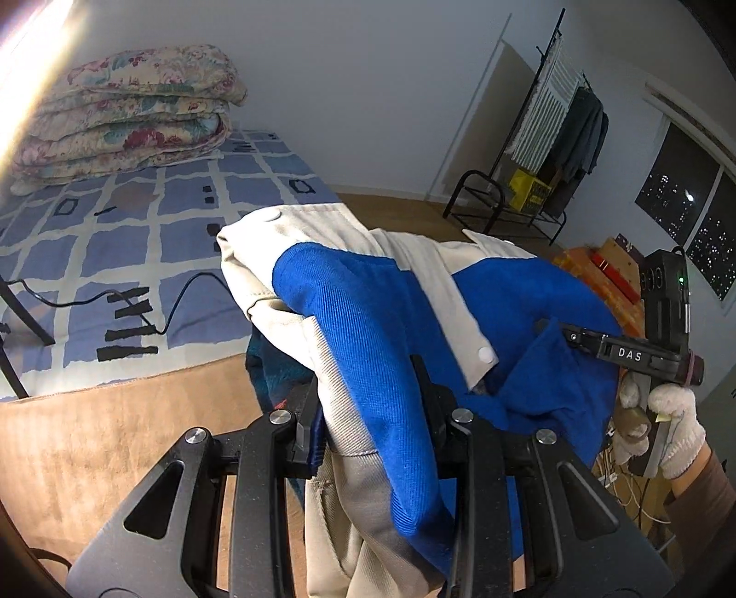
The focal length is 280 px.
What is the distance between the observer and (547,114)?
1.385 metres

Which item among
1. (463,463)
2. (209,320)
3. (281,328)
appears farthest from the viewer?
(209,320)

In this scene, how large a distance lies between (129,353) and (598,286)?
6.070 feet

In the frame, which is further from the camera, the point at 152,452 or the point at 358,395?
the point at 152,452

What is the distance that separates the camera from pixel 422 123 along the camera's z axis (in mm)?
1585

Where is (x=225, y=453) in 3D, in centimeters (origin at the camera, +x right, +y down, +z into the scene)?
(-4.1, 4.6, 6.6)

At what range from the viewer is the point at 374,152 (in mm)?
1585

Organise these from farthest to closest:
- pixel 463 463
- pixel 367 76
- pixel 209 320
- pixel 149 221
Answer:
pixel 367 76 > pixel 149 221 > pixel 209 320 > pixel 463 463

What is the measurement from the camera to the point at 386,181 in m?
1.788

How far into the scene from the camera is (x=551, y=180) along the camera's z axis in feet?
6.459

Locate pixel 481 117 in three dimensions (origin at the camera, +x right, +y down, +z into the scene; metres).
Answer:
(0.870, -1.338, 1.742)

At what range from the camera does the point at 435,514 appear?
0.206 ft

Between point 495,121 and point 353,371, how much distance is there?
2459 millimetres

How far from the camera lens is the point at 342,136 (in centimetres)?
140.0

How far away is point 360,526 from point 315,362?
0.065 metres

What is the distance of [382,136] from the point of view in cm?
152.8

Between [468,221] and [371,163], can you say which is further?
[468,221]

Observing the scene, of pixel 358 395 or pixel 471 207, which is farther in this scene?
pixel 471 207

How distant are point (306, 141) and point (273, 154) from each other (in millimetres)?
584

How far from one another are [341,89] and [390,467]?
156.4 cm

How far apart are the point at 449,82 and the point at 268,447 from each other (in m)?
2.032

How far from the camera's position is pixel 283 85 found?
3.324 feet

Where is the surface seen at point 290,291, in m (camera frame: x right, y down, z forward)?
(-0.029, -0.001, 0.107)
